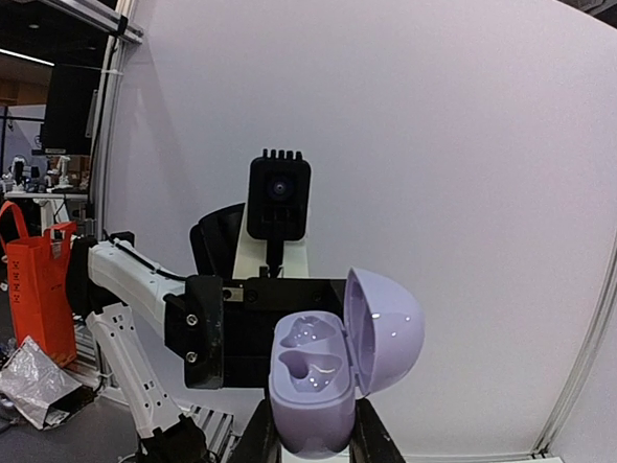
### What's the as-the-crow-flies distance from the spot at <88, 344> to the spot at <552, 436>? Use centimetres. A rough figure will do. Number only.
117

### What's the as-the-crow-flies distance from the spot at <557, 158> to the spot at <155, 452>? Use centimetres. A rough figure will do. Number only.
79

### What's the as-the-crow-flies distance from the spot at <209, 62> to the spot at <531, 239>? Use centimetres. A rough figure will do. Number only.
64

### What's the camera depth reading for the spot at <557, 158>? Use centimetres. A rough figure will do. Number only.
52

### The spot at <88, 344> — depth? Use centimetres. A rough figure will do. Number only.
78

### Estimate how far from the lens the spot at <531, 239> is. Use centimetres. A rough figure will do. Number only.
55

